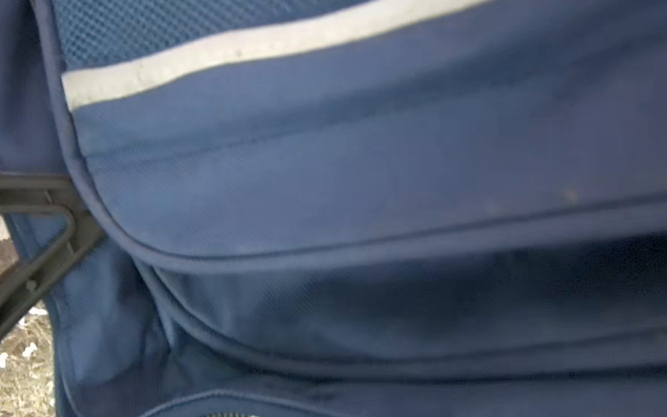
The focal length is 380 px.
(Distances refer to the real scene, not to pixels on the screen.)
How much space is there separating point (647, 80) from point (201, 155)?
82 mm

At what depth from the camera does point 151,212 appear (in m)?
0.09

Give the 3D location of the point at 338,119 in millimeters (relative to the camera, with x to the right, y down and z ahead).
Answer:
(0, -17, 80)

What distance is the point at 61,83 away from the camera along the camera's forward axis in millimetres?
91

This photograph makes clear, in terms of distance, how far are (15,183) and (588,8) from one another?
12.6 centimetres

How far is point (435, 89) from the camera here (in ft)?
0.25

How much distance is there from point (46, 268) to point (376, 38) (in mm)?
101

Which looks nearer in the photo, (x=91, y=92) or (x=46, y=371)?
(x=91, y=92)

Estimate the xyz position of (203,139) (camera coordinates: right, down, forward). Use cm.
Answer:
(-3.0, -1.5, 8.4)

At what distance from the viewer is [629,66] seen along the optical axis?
7.7 centimetres

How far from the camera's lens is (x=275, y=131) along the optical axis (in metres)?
0.08

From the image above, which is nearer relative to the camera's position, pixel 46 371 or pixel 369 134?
pixel 369 134

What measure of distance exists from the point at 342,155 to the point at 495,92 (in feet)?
0.09

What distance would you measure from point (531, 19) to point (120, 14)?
8.6 cm

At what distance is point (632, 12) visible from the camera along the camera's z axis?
2.97 inches

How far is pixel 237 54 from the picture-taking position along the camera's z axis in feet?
0.26

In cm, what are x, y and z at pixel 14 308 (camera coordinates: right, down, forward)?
(-8.8, 2.6, 8.7)

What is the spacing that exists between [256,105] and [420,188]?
37 mm

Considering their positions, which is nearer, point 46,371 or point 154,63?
point 154,63

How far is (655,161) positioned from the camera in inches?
2.91

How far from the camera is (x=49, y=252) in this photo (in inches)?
3.62
